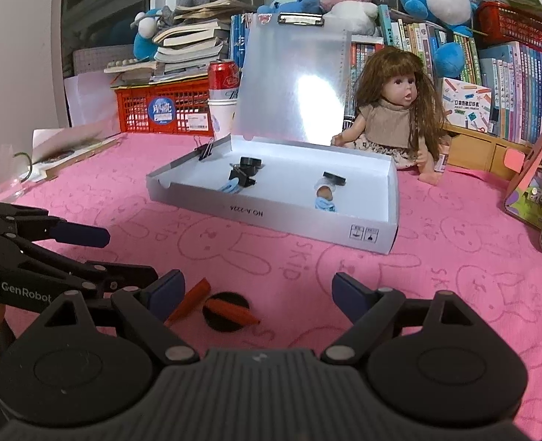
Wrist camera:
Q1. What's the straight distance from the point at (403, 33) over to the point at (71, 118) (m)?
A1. roughly 0.890 m

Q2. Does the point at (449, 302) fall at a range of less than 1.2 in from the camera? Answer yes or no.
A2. No

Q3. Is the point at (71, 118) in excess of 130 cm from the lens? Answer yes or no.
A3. No

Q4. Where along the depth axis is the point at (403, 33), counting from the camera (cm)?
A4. 45.7 cm or so.

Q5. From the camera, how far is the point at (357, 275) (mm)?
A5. The camera is 235 mm from the point at (357, 275).

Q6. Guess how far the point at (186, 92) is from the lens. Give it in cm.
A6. Depth: 62.3 cm.

